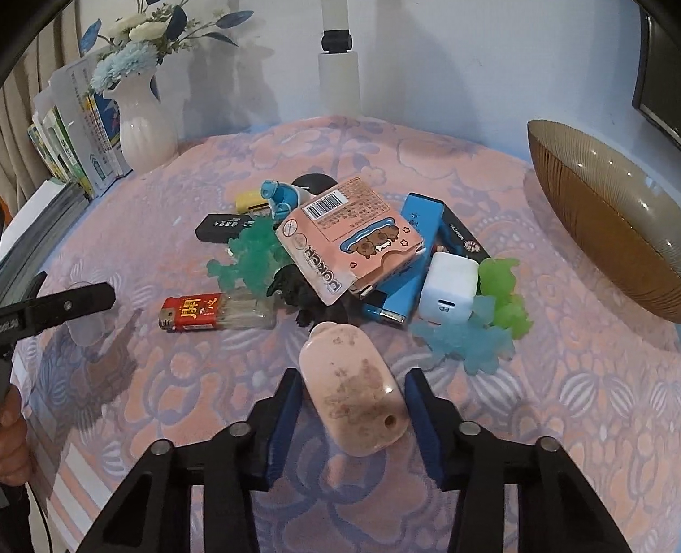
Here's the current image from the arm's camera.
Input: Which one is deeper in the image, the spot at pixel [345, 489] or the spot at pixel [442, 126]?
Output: spot at pixel [442, 126]
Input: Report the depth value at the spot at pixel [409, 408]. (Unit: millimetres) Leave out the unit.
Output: 98
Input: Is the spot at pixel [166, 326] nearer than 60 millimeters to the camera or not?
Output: no
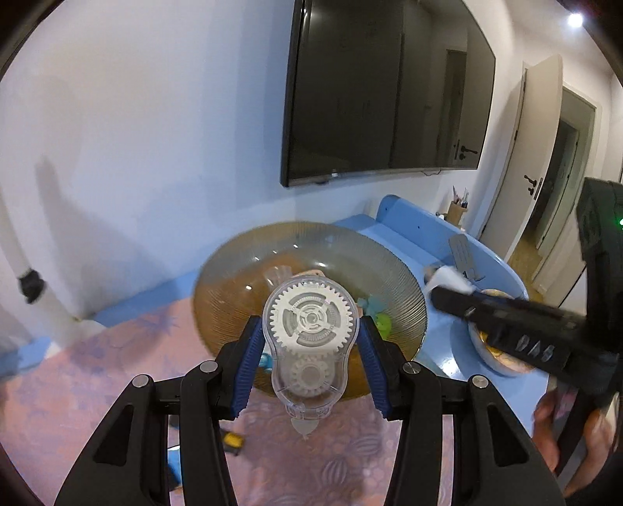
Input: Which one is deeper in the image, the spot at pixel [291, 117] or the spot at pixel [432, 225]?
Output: spot at pixel [432, 225]
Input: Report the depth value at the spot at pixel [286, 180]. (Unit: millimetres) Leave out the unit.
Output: 274
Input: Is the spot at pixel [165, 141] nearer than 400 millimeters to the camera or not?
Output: yes
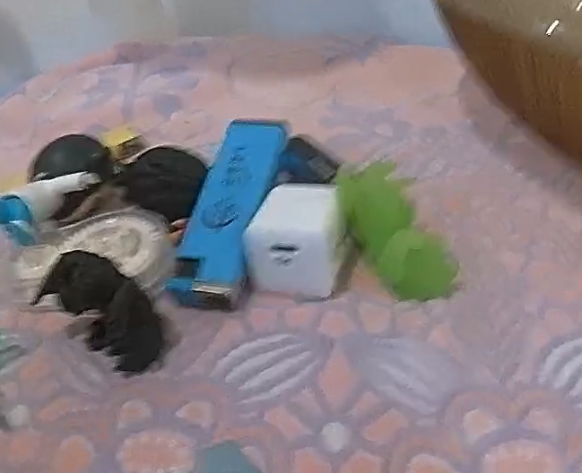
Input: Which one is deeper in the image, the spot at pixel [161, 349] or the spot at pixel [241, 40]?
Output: spot at pixel [241, 40]
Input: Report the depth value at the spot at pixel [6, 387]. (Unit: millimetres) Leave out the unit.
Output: 160
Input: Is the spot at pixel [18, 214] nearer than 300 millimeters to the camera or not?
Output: yes
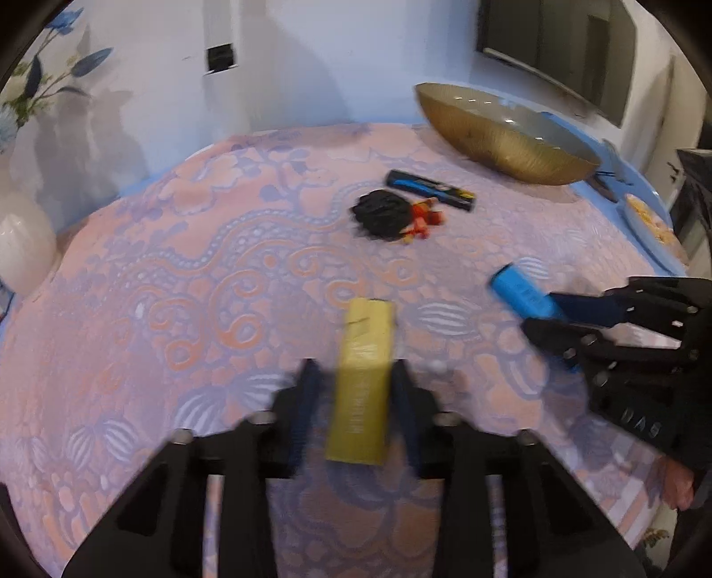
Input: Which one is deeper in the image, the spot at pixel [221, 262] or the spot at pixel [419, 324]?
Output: spot at pixel [221, 262]
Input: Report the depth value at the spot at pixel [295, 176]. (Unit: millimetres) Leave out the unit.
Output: 225
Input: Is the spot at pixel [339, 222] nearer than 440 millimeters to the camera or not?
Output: yes
